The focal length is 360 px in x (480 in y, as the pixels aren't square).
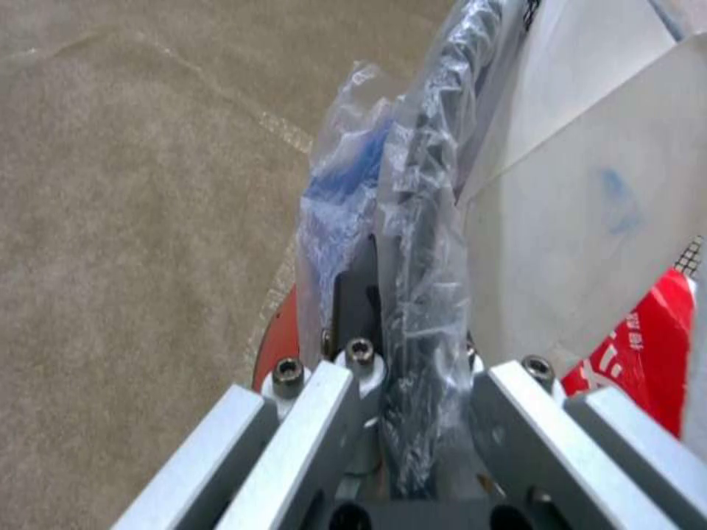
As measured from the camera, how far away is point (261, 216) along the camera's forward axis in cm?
60.1

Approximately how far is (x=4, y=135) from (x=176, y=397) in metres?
0.437

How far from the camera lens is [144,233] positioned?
537 millimetres

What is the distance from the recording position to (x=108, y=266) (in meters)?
0.501

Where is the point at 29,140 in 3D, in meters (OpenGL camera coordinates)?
(-0.513, 0.144, -0.560)

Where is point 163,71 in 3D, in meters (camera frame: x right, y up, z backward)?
(-0.373, 0.281, -0.696)

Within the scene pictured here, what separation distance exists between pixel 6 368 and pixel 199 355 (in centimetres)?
21.3

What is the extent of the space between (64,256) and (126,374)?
16.8cm

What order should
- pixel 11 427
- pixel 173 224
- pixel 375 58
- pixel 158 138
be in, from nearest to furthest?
1. pixel 11 427
2. pixel 173 224
3. pixel 158 138
4. pixel 375 58

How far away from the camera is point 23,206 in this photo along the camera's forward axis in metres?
0.510

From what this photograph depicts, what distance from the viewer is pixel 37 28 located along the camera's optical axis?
2.191 feet

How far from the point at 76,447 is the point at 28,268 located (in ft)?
0.681

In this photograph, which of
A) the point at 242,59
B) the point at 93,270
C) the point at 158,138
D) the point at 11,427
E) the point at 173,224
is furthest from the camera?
the point at 242,59

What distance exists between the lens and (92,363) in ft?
1.452

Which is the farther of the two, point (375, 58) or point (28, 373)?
point (375, 58)

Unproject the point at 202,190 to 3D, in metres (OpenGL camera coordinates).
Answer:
(-0.253, 0.090, -0.596)

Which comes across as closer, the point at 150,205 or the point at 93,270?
the point at 93,270

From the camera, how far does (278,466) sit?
64 mm

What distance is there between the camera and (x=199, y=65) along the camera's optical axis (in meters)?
0.728

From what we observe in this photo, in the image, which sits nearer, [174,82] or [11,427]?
[11,427]

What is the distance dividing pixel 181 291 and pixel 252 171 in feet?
0.688

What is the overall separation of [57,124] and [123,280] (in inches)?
10.51

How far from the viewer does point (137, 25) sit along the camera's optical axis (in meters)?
0.738
